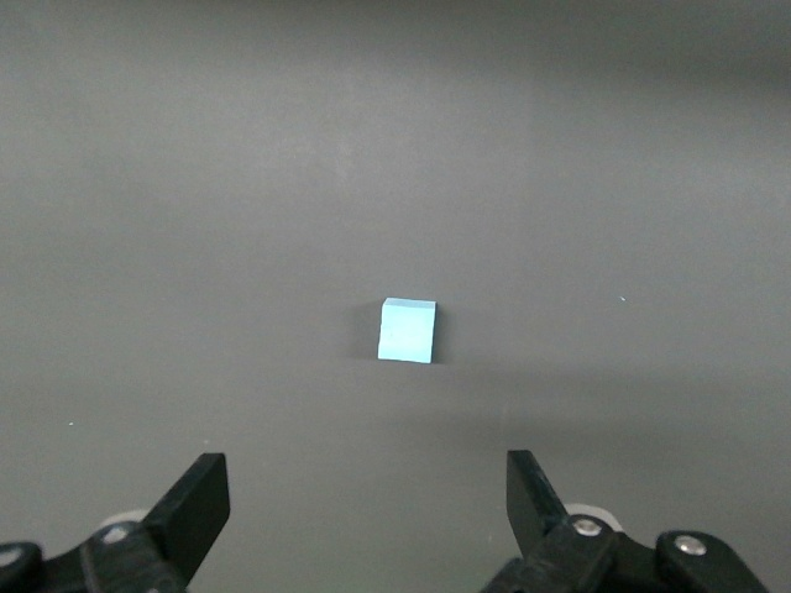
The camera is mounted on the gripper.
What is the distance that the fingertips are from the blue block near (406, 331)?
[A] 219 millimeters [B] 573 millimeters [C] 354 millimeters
[C] 354 millimeters
